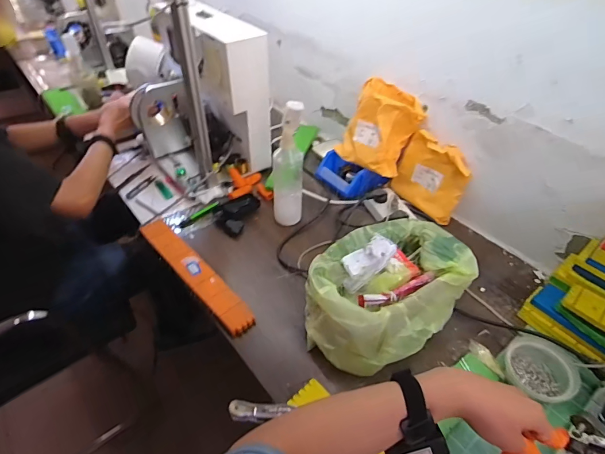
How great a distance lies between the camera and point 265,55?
77.5cm

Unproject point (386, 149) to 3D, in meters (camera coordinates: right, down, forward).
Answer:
(0.191, -0.175, 0.831)

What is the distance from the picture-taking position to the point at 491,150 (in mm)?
719

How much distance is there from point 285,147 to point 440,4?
580 millimetres

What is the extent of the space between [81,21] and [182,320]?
1.157 meters

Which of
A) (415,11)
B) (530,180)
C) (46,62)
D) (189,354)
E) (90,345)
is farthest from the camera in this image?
(46,62)

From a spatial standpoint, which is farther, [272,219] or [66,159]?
[66,159]

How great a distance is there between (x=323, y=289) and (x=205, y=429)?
864 mm

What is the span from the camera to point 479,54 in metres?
0.872

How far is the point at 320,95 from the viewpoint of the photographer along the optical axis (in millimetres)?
1051

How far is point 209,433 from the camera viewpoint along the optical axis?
1.156 meters

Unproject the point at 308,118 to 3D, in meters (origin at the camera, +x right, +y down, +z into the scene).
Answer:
(0.019, -0.331, 1.125)

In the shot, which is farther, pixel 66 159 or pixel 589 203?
pixel 66 159

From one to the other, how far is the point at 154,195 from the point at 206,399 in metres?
0.698

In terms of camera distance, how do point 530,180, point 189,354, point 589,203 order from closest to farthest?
point 589,203 → point 530,180 → point 189,354

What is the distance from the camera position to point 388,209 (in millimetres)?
800

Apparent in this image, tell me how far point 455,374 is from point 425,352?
0.205 m

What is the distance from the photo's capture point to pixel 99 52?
1329mm

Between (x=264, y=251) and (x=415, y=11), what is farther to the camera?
(x=415, y=11)

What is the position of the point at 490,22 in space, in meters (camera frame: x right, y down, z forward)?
(0.417, -0.454, 0.814)

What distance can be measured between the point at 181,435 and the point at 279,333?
0.727m

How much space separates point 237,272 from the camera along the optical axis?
2.450ft

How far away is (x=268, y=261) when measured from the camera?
757 mm
